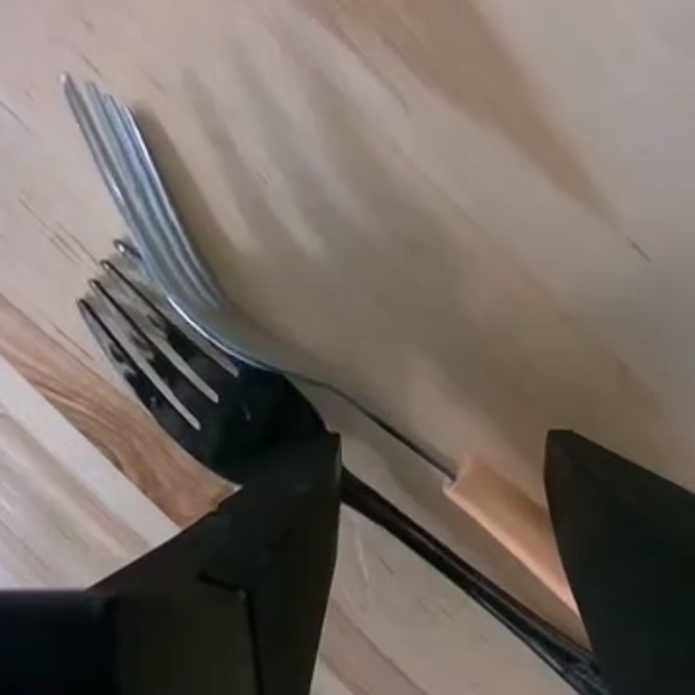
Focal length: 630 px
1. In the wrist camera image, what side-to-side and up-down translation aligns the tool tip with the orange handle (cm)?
0.9 centimetres to the right, 1.4 centimetres down
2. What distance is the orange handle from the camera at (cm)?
12.5 centimetres
